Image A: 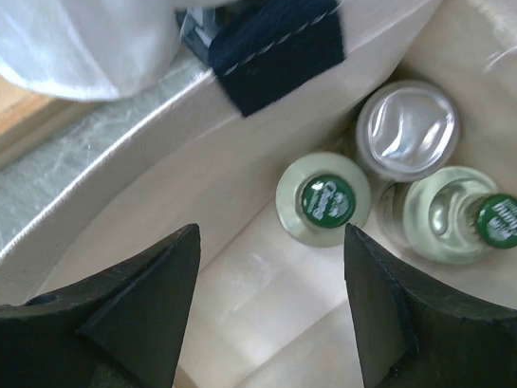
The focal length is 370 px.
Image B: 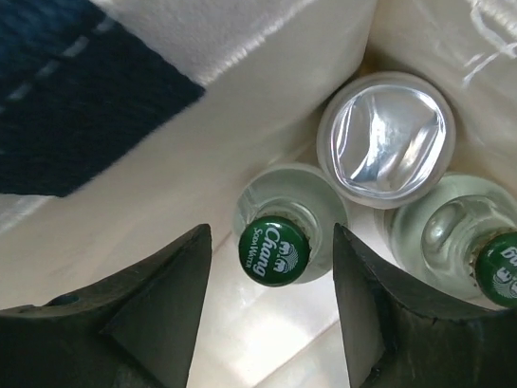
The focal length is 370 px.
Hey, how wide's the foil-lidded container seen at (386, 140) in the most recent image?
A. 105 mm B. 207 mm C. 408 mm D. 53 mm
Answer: D
